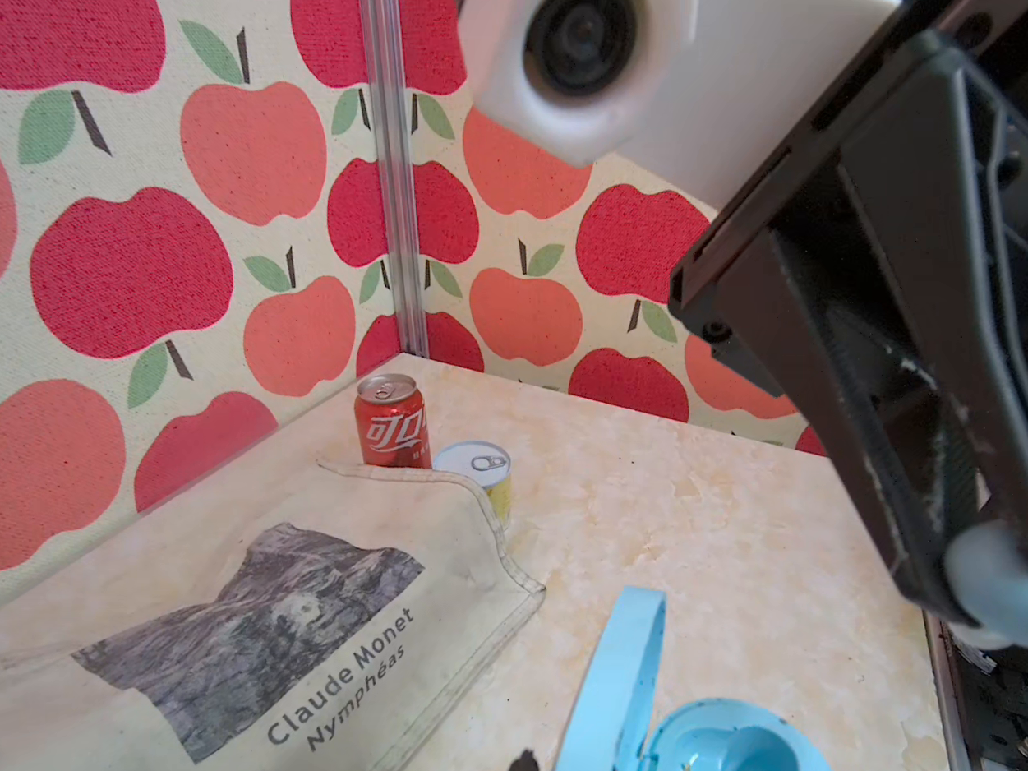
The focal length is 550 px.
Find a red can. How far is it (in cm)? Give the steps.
Pixel: (393, 422)
Endpoints: (358, 427), (425, 418)
Span in pixels = sqrt((425 - 358)^2 + (427 - 418)^2) = 68 px
Physical span ≈ 6.2 cm
Depth = focal length * physical span / span in pixels = 550 * 6.2 / 68 = 50.1 cm
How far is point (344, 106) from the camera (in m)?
0.714
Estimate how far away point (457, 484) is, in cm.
46.7
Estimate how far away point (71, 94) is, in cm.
46.0
